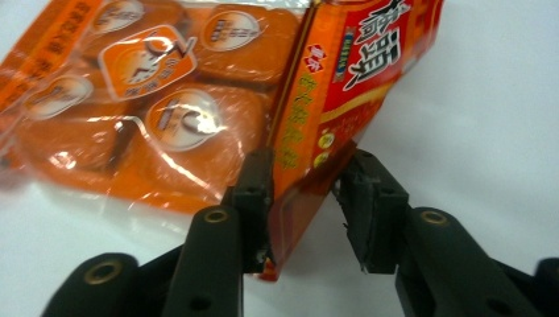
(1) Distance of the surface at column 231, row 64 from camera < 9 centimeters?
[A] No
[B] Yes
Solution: [A] No
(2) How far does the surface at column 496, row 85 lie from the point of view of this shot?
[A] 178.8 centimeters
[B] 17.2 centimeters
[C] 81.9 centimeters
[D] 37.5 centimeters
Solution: [B] 17.2 centimeters
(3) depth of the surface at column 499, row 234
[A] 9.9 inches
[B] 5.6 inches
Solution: [B] 5.6 inches
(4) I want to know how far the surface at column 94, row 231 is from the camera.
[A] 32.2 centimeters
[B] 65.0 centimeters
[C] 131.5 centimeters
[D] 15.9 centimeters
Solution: [D] 15.9 centimeters
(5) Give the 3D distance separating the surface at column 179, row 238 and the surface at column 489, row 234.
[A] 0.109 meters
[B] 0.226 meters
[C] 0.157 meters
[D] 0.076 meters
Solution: [C] 0.157 meters
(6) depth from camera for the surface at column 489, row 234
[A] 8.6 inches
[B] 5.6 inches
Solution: [B] 5.6 inches
